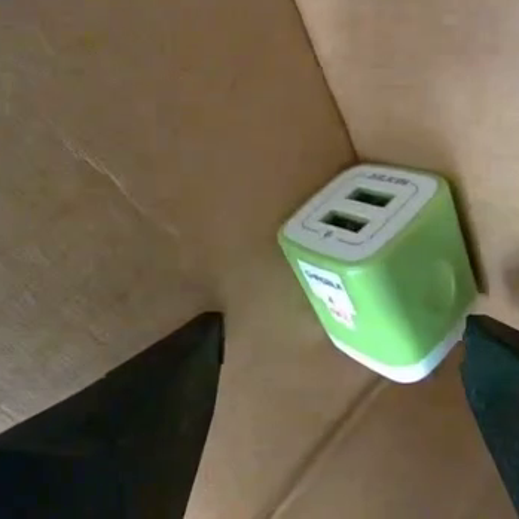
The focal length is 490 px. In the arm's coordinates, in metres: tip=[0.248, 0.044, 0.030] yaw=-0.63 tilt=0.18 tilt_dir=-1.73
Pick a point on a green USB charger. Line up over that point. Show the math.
Green USB charger: pixel (381, 271)
Going straight down, the gripper lands at: (340, 327)
Offset right in the image: about 0.006 m
Offset up in the image: about 0.021 m
Image right, in the arm's axes = (cos(yaw), sin(yaw)) = (cos(-0.63), sin(-0.63)) = (0.808, -0.589)
Image up, in the arm's axes = (-sin(yaw), cos(yaw)) = (0.589, 0.808)
Move = offset right * image right + offset up * image up = 0.006 * (0.808, -0.589) + 0.021 * (0.589, 0.808) = (0.017, 0.013) m
Goal = tip + move = (0.248, 0.044) + (0.017, 0.013) = (0.265, 0.057) m
Length of the move = sqrt(0.017^2 + 0.013^2) = 0.021 m
Lined up already (within 0.02 m)? 0.021 >= 0.02, so no
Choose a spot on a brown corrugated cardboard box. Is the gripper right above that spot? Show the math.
Brown corrugated cardboard box: pixel (48, 162)
Going straight down, the gripper lands at: (340, 327)
Offset right in the image: about -0.054 m
Offset up in the image: about 0.041 m
Image right, in the arm's axes = (cos(yaw), sin(yaw)) = (cos(-0.63), sin(-0.63)) = (0.808, -0.589)
Image up, in the arm's axes = (-sin(yaw), cos(yaw)) = (0.589, 0.808)
Move = offset right * image right + offset up * image up = -0.054 * (0.808, -0.589) + 0.041 * (0.589, 0.808) = (-0.019, 0.065) m
Goal = tip + move = (0.248, 0.044) + (-0.019, 0.065) = (0.229, 0.109) m
Length of the move = sqrt((-0.019)^2 + 0.065^2) = 0.068 m
Lined up (within 0.02 m)? 0.068 >= 0.02, so no
